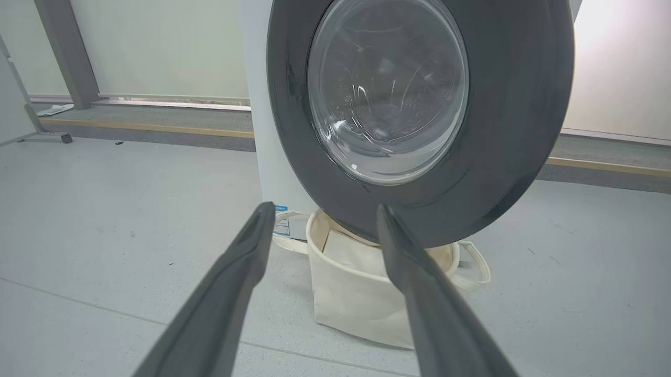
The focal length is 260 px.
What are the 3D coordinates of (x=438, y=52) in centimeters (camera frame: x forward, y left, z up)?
(47.5, -19.6, 24.8)

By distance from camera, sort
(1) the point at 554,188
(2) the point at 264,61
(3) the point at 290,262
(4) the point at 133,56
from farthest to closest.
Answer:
(4) the point at 133,56
(1) the point at 554,188
(3) the point at 290,262
(2) the point at 264,61

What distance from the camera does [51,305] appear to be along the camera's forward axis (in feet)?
1.940

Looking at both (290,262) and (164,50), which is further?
(164,50)

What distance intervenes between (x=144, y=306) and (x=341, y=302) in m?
0.490

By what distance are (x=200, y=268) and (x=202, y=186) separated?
482 millimetres

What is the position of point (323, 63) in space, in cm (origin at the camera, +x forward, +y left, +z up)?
(52.4, 2.1, 24.7)

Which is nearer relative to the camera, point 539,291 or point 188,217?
point 539,291

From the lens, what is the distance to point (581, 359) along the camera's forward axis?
50.6 centimetres

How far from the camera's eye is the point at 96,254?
2.432ft

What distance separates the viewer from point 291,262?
73.6 cm

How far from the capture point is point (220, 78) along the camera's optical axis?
5.087 ft

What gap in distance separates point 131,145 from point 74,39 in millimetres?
831

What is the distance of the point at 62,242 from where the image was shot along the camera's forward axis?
0.776 metres

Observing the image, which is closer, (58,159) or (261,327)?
(261,327)

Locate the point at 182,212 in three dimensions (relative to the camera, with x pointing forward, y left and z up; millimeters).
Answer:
(929, 551, -103)

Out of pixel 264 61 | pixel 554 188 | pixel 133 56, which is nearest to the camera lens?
pixel 264 61

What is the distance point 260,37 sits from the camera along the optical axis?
49.7 centimetres

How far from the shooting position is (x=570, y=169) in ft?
3.781

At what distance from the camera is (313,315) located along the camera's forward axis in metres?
0.590

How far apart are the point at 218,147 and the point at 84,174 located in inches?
24.11

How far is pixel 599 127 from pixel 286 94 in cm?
179.6

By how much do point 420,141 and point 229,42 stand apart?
53.77 inches
